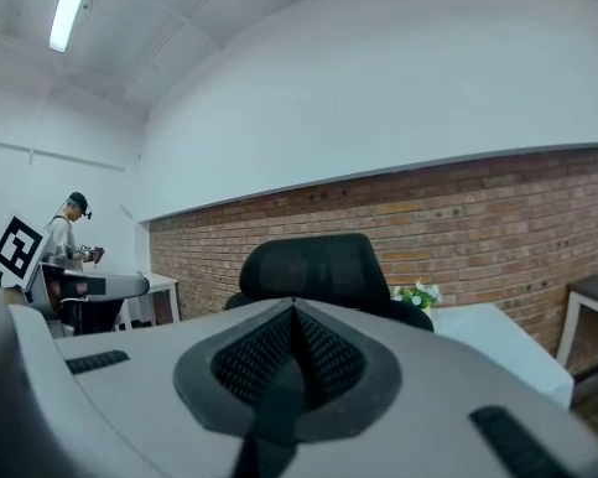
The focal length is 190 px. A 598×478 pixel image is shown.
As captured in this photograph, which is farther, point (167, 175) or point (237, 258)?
point (167, 175)

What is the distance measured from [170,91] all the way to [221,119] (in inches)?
59.72

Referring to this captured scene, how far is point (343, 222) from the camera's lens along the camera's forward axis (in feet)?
3.106

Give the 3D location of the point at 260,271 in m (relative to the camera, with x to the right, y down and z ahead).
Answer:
(-0.096, 0.084, 0.468)

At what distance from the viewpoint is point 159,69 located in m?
1.304

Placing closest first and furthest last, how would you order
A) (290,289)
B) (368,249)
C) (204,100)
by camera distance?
(368,249) → (290,289) → (204,100)

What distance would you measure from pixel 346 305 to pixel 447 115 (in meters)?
0.854

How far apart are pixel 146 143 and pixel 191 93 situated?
1.123 meters

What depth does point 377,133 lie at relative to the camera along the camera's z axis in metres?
0.715

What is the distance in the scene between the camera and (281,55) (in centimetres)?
88.9

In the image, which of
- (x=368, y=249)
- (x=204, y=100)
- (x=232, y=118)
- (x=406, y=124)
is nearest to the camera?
(x=368, y=249)

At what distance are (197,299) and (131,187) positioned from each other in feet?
5.909

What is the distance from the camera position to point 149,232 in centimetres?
208.7

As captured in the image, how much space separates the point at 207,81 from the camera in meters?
1.258

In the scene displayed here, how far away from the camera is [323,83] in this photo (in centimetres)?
79.3

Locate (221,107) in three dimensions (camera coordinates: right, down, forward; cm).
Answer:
(-60.7, -100.8, 115.9)

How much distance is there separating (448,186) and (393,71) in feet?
2.012

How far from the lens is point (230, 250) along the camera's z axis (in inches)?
52.27

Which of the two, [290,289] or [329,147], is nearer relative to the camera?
[290,289]

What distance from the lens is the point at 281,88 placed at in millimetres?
907

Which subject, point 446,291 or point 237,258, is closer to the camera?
point 446,291

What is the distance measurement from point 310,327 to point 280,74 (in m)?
1.345

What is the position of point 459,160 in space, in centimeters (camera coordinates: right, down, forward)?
(68.3, -30.4, 60.5)
